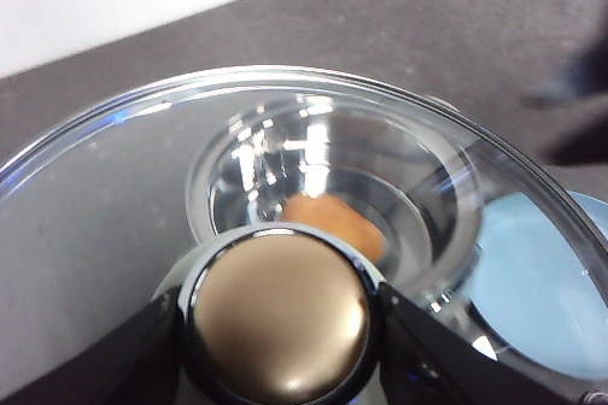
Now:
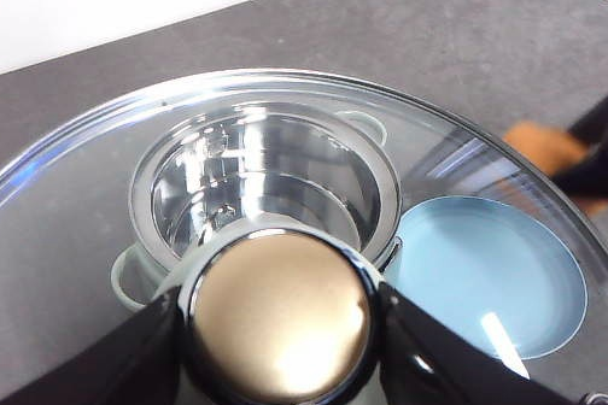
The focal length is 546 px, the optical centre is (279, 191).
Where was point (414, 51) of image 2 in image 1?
[487, 27]
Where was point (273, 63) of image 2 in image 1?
[332, 43]
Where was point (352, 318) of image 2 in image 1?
moved
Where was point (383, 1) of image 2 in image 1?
out of view
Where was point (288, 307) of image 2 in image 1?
moved
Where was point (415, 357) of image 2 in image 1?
on the gripper
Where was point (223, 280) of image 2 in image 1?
moved
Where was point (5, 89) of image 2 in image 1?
[60, 76]
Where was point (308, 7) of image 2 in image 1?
out of view
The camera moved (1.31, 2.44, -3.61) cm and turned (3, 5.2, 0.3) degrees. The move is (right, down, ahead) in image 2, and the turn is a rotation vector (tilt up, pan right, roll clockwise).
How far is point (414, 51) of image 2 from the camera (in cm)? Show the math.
In image 1: (487, 27)
Lens distortion: small
Without the rotation = (487, 27) rotated by (-3, -5.2, -0.3) degrees = (429, 61)
Disparity in x = 429 − 414 = 15 px
Pixels from centre = 429 − 279 = 150 px
Depth = (focal length × move right − pixels from centre × move ahead) ÷ disparity = (546 × 1.31 − 150 × (-3.61)) ÷ 15 = (715.26 − (-541.5)) ÷ 15 = 1256.76 ÷ 15 = 83.8 cm
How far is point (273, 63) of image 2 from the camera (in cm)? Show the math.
In image 1: (332, 43)
Lens distortion: small
Without the rotation = (332, 43) rotated by (-3, -5.2, -0.3) degrees = (281, 74)
Disparity in y = 74 − 63 = 11 px
Pixels from centre = 74 − 191 = -117 px
Depth = (focal length × move down − pixels from centre × move ahead) ÷ disparity = (546 × 2.44 − (-117) × (-3.61)) ÷ 11 = (1332.24 − 422.37) ÷ 11 = 909.87 ÷ 11 = 82.7 cm
